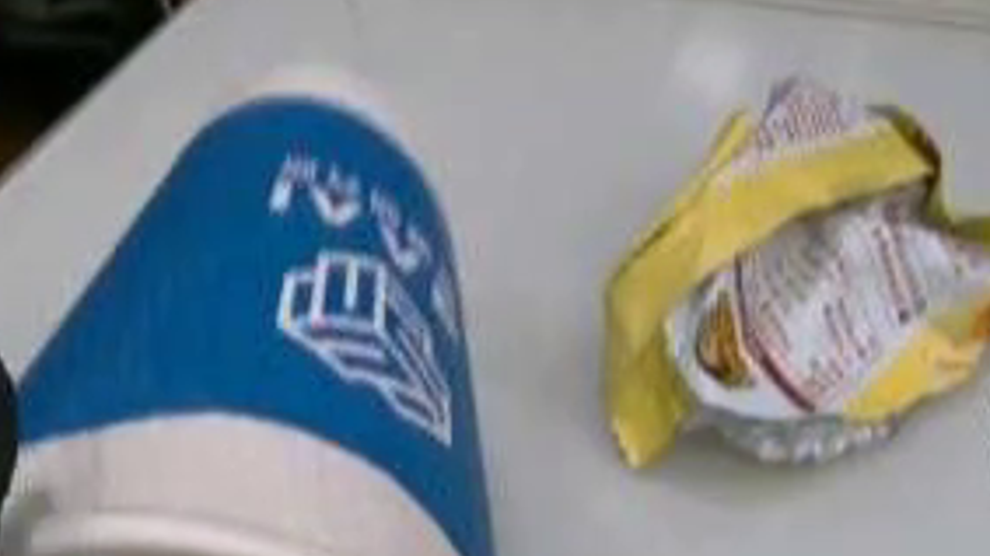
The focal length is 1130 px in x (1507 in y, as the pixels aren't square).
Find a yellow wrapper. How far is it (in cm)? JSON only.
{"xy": [802, 295], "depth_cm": 24.7}
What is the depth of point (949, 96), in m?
0.337
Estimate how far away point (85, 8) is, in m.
1.791
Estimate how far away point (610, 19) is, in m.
0.371
